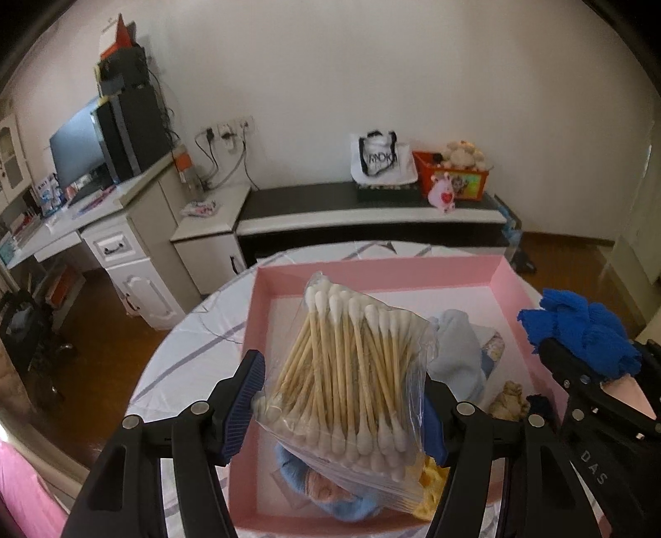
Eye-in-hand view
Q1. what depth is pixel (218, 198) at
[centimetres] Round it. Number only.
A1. 119

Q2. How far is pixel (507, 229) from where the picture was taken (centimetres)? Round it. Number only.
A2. 110

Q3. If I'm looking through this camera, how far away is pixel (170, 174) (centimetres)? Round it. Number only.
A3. 101

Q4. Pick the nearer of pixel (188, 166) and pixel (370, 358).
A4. pixel (370, 358)

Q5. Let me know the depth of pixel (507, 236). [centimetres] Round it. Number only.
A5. 109

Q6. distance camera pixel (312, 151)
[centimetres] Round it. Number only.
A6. 107

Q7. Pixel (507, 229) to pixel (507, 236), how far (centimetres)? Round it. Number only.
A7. 4

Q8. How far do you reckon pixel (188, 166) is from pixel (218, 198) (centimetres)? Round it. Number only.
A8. 23

